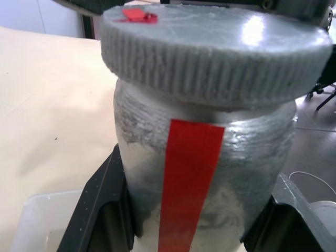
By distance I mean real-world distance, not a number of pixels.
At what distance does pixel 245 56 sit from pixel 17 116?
38.5cm

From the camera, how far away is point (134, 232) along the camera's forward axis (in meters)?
0.070

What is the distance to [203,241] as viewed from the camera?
0.061m

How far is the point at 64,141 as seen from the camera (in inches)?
11.49

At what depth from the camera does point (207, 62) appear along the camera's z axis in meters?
0.044

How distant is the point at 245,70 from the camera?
0.044 m

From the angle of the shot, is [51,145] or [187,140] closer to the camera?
[187,140]

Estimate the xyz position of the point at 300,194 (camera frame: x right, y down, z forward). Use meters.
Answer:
(0.040, 0.021, 0.062)

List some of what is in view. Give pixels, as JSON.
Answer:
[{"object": "red strip", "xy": [188, 178]}]

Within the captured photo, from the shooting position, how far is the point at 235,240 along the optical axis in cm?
6.4

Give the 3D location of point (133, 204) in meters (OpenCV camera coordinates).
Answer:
(-0.011, 0.024, 0.063)

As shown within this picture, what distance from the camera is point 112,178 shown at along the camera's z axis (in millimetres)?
64

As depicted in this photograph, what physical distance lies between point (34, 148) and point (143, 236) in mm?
273

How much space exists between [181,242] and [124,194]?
0.022 meters

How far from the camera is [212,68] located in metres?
0.044

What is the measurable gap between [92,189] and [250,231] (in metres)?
0.051
